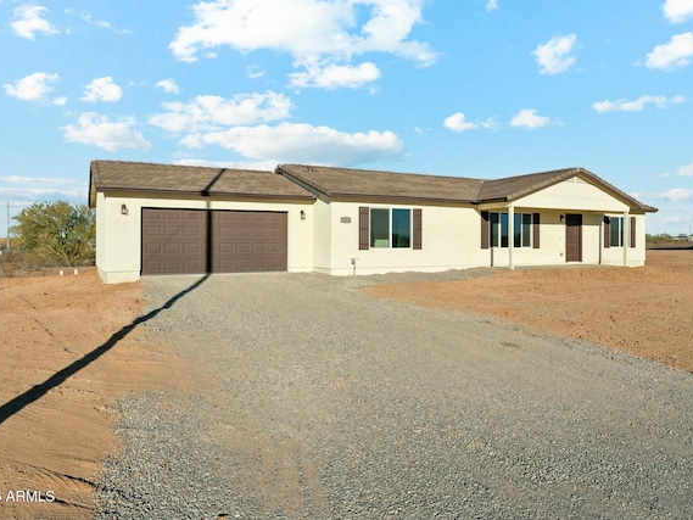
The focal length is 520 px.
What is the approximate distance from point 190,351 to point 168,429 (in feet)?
9.46

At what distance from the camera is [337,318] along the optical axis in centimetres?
976

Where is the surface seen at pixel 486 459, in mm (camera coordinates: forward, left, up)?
(3840, -1031, -1470)

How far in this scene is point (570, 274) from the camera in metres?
18.1

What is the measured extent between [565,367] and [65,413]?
557 centimetres

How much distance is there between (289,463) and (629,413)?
325cm

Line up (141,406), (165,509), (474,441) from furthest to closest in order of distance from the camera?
1. (141,406)
2. (474,441)
3. (165,509)

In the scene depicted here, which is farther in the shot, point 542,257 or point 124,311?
point 542,257

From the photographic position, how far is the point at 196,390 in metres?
5.59

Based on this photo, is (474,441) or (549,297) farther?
(549,297)

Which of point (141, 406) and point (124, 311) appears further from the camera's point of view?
point (124, 311)

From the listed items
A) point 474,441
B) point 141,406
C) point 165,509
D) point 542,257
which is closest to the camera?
point 165,509

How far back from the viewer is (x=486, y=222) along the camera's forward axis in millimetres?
20503

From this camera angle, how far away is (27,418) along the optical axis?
4.60m

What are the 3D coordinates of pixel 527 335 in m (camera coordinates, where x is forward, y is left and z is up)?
(8.47, -2.95, -1.23)

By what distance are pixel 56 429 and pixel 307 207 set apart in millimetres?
14514

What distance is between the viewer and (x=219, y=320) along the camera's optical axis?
9454mm

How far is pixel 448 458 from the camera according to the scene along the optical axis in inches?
152

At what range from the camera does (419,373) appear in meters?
6.19

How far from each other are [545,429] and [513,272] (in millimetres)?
14156

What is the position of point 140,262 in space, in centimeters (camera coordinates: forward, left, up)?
(1596, 621, -7)

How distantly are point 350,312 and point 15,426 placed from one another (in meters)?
6.68

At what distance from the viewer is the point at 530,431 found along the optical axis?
14.4ft
